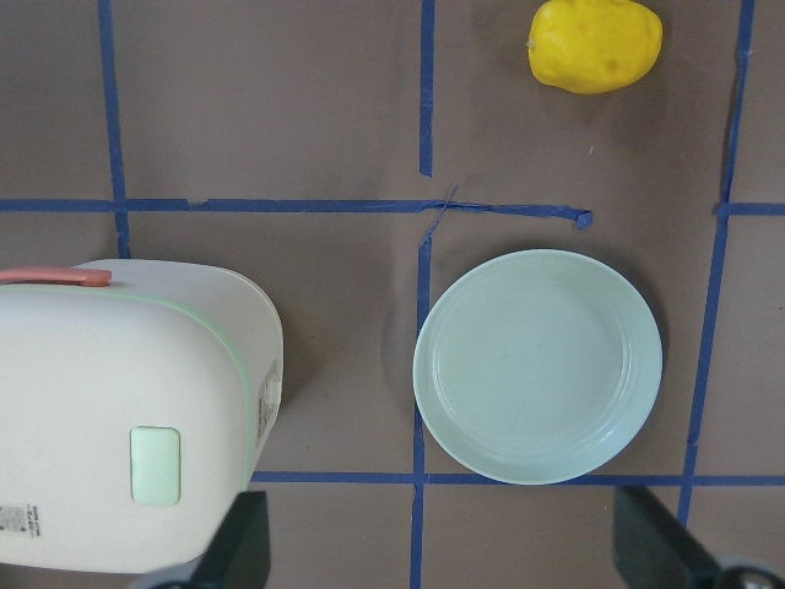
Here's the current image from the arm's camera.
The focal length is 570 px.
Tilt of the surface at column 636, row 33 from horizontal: 13°
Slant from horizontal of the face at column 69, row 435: 1°
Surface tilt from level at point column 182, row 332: 57°
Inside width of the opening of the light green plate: 18 cm
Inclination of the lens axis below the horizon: 77°
